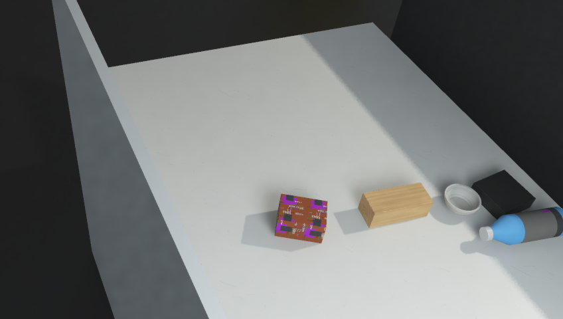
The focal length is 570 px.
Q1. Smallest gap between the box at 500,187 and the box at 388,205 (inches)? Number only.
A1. 6

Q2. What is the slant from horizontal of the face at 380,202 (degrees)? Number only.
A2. 0

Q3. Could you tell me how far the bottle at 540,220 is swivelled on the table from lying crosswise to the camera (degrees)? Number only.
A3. 16

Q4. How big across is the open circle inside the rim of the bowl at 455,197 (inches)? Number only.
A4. 3

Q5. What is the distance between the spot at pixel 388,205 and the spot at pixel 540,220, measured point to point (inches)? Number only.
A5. 13

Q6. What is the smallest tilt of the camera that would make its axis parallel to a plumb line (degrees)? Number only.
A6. 45

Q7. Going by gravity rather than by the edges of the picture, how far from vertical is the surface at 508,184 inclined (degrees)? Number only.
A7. 90

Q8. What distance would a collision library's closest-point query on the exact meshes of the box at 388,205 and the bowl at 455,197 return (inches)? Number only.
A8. 2

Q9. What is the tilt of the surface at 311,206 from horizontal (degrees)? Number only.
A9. 0

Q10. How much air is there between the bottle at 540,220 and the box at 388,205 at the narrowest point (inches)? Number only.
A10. 4

